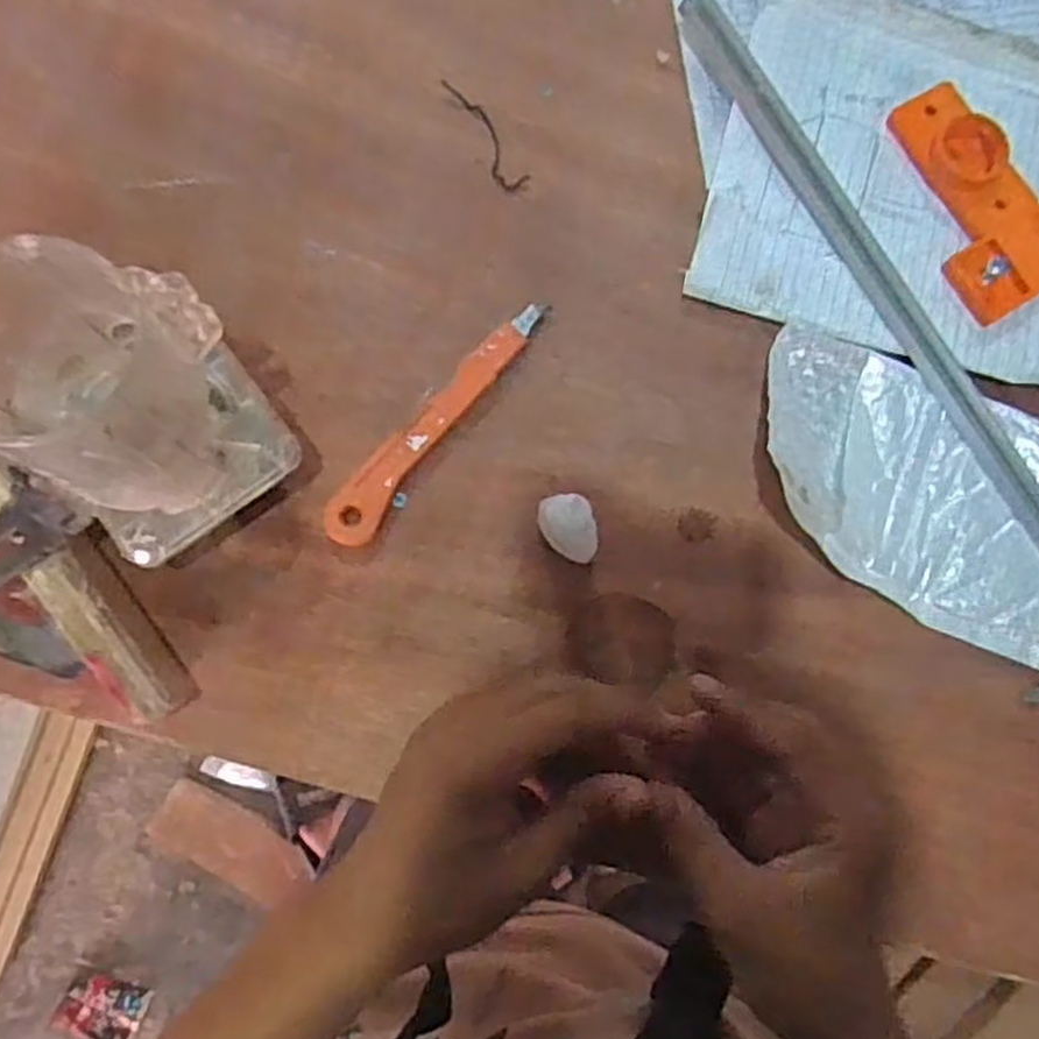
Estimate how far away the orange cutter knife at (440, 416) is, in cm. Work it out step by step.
Edge pixels: (534, 303), (340, 545)
Actual size parallel to the image plane ≈ 14.3 cm
Size in pixels = √((534 - 340)² + (545 - 303)²) = 310 px
Focal length ≈ 900 px
Distance = focal length · actual size / size in pixels = 900 · 14.3 / 310 = 41.5 cm
